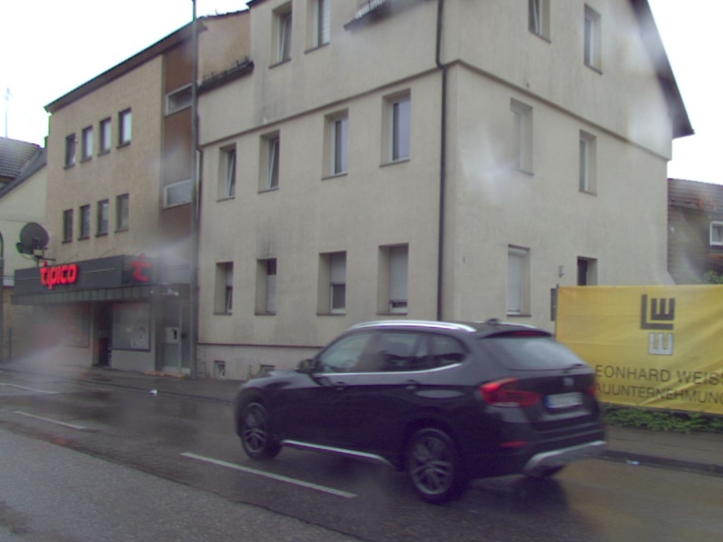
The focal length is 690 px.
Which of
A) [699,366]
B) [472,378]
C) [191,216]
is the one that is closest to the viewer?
[472,378]

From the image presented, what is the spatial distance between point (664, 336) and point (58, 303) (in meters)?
20.1

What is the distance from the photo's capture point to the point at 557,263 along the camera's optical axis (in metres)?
14.6

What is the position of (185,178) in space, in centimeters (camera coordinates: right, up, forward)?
(-496, 255, 2040)

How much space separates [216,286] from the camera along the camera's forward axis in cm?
1837

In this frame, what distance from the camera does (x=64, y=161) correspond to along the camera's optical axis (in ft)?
88.7

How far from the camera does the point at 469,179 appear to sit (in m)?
12.6

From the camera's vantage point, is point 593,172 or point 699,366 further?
point 593,172

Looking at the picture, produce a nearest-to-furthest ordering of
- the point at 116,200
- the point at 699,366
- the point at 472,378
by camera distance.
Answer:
the point at 472,378, the point at 699,366, the point at 116,200

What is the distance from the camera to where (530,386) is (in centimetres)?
498

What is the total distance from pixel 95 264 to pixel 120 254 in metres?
1.38

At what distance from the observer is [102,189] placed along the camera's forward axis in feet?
79.7

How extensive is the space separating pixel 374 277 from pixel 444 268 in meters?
1.88

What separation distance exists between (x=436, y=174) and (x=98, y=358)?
53.2ft

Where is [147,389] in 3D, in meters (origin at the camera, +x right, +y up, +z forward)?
(-5.10, -2.79, 17.00)

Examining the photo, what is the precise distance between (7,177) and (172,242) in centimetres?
1994

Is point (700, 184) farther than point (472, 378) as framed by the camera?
Yes

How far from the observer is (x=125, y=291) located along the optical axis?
1988 cm

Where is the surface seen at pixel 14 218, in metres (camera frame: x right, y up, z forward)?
(-15.75, 2.30, 33.40)

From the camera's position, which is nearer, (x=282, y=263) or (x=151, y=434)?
(x=282, y=263)

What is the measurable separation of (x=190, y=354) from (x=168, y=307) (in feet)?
9.37

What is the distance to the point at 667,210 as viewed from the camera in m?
18.7

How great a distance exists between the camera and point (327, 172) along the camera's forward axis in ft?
50.5
